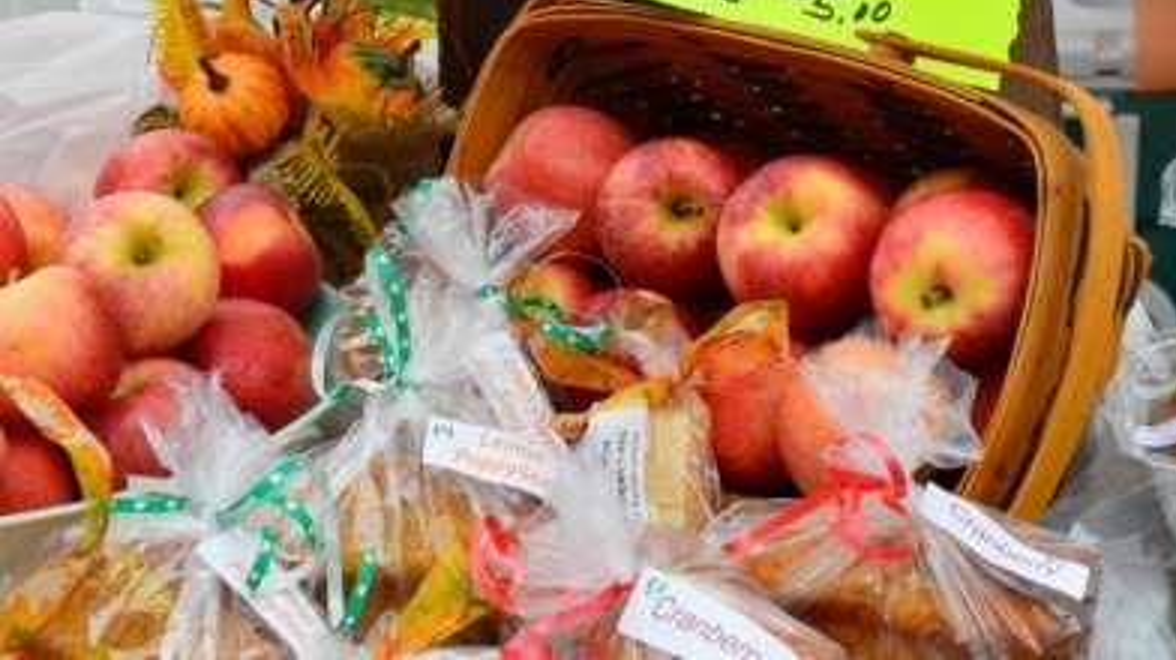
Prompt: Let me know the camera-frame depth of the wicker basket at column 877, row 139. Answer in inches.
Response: Roughly 51 inches

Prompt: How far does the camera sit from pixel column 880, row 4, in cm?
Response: Roughly 128 centimeters

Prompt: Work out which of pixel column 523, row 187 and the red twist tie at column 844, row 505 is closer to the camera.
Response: The red twist tie at column 844, row 505

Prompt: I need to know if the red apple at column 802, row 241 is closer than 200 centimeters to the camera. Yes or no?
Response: Yes

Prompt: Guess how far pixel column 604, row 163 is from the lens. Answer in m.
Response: Roughly 1.32 meters

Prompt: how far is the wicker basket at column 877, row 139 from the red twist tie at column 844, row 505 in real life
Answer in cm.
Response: Roughly 25 centimeters

